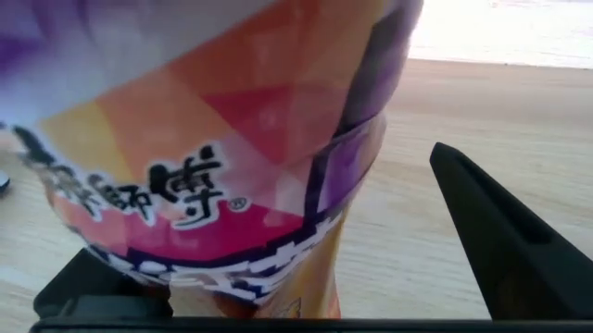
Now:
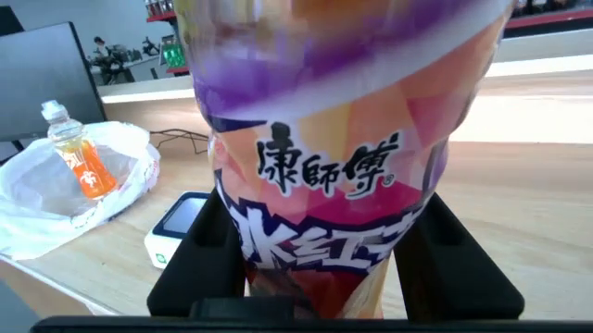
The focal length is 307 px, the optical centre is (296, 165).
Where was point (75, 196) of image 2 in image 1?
out of view
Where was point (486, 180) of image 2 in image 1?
[444, 108]
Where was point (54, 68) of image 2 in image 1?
out of view
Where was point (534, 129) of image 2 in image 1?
[505, 37]
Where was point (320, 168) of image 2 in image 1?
moved
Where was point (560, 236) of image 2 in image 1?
[569, 194]
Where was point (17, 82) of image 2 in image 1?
out of view
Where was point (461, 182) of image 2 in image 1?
[408, 110]
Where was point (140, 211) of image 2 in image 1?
out of view
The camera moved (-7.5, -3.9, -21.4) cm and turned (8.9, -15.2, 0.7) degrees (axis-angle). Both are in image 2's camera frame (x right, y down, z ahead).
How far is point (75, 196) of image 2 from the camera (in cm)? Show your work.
In image 1: out of view, so can't triangulate
Estimated depth ≈ 75.0 cm
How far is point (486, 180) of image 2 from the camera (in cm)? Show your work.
In image 1: (444, 108)
Lens distortion: small
With the camera's turn undone = (444, 108) rotated by (-8.9, 15.2, -0.7) degrees = (557, 148)
Shift in x = 557 − 486 = 71 px
Pixels from centre = 557 − 296 = 261 px
Depth = (focal length × move right − pixels from centre × move ahead) ÷ shift = (307 × (-7.5) − 261 × (-21.4)) ÷ 71 = (-2302.5 − (-5585.4)) ÷ 71 = 3282.9 ÷ 71 = 46.2 cm
